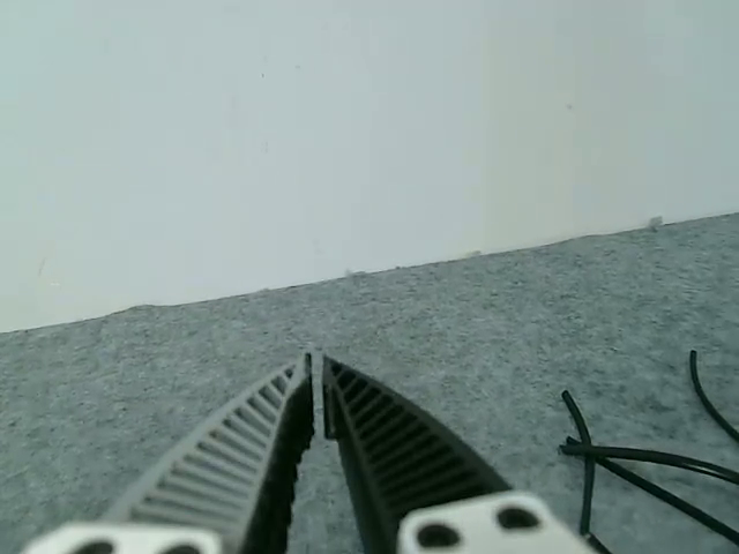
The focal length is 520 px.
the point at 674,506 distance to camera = 244 millimetres.
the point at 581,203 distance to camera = 512 millimetres.
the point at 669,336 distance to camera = 366 millimetres.
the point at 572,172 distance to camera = 494 millimetres.
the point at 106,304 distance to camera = 449 millimetres.
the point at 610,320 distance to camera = 390 millimetres.
